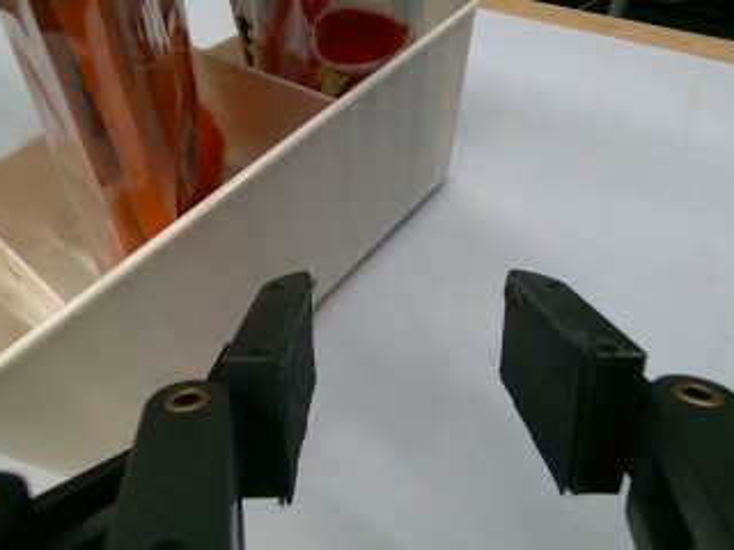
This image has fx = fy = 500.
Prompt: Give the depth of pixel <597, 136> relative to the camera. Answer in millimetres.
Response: About 279 millimetres from the camera.

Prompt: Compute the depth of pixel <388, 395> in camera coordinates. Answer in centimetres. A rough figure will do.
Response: Roughly 19 centimetres.

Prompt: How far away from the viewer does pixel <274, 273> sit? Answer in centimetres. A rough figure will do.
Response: 17 centimetres, roughly.

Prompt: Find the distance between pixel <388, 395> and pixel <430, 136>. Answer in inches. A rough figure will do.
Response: approx 4 inches

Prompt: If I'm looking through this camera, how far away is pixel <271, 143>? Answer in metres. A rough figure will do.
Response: It's roughly 0.25 metres from the lens.

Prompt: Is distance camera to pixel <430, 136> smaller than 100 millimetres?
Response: No.

